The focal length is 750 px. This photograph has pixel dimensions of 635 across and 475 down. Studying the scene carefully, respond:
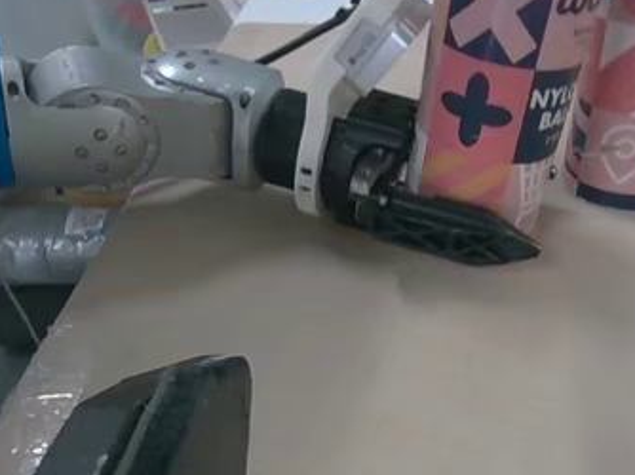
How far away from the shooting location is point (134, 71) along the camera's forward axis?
15.01 inches

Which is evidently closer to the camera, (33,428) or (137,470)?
(137,470)

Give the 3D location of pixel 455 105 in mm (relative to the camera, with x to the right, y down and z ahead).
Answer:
(59, -56, 320)

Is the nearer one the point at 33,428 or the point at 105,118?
the point at 33,428

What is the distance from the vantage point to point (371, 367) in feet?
0.950

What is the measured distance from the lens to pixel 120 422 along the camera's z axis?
0.073 meters

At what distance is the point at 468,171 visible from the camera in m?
0.331

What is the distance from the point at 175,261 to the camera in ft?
1.178

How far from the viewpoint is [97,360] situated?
1.003 feet

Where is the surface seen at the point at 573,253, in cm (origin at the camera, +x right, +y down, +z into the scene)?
(12.3, 0.7, 34.9)

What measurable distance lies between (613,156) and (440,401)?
17.9 cm

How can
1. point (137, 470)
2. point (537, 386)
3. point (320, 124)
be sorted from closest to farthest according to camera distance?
point (137, 470) < point (537, 386) < point (320, 124)

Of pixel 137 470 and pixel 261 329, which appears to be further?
pixel 261 329

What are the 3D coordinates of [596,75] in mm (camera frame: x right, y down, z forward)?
(139, -82, 367)

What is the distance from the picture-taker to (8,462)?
0.862 feet

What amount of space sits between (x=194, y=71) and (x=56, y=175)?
82mm

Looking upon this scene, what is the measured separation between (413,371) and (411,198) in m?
0.089

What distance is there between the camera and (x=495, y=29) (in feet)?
0.979

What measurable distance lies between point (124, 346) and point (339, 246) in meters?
0.110

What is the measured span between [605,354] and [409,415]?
0.282ft

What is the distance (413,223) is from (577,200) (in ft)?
0.352

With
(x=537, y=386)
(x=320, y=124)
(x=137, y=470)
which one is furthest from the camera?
(x=320, y=124)

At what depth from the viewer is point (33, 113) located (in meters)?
0.361
